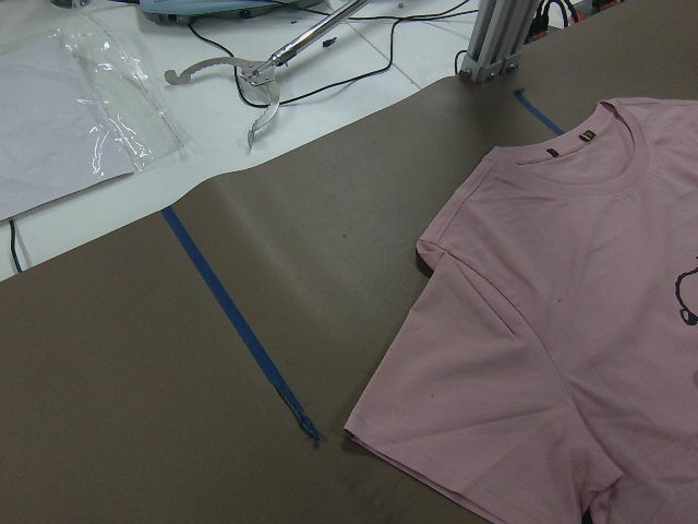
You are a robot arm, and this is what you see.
Q: Give me the range from the camera to pixel (464,278). [cm]
A: 43.9 cm.
Q: As seen in the photo, which lies farther from the camera: pixel (373,191) or pixel (4,209)?
A: Pixel (4,209).
Q: Let me know the depth of pixel (9,407). [cm]
A: 36.3 cm.
Q: Compared to pixel (574,368), how much farther from the lens is pixel (552,159)? [cm]
A: 12.2 cm.
Q: Less than 61 cm from the camera: is that where pixel (185,484) is?
A: Yes.
